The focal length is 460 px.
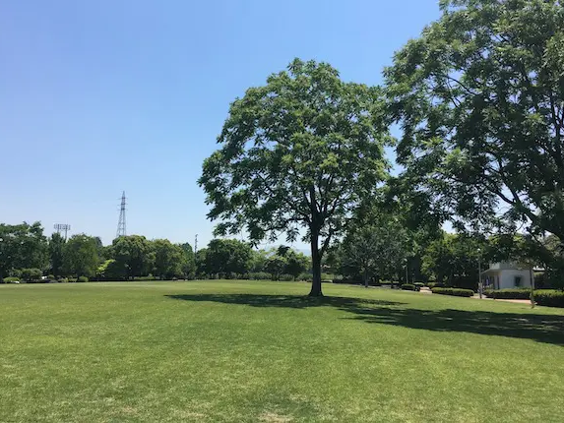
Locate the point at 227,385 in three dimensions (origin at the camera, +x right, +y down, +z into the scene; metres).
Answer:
(-0.90, 2.89, 7.56)

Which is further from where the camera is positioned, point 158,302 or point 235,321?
point 158,302

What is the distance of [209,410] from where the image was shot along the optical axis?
20.6 feet

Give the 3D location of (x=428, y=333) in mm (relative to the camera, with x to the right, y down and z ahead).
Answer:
(4645, 3881, 14511)

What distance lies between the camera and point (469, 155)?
19.6 meters

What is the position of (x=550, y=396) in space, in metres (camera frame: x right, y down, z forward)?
(4.37, 3.02, 7.49)

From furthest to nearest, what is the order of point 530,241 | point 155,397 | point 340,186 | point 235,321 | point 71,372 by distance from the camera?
point 340,186, point 530,241, point 235,321, point 71,372, point 155,397

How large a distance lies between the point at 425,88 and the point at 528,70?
4566 mm

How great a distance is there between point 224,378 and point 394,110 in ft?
59.0

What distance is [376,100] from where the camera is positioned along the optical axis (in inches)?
1205

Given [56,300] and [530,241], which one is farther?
[56,300]

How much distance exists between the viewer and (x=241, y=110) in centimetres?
3109

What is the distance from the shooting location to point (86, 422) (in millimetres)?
5702

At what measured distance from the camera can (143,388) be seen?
7238 millimetres

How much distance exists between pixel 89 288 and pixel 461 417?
39.7 meters

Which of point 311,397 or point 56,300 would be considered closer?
point 311,397

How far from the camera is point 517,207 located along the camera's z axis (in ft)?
58.8

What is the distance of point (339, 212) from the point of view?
32.8m

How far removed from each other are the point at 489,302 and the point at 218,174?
23.9 m

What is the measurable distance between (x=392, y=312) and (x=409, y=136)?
347 inches

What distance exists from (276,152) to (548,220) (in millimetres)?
16388

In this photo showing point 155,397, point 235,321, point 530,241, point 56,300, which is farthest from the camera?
point 56,300

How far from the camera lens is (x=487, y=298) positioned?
48.3 meters
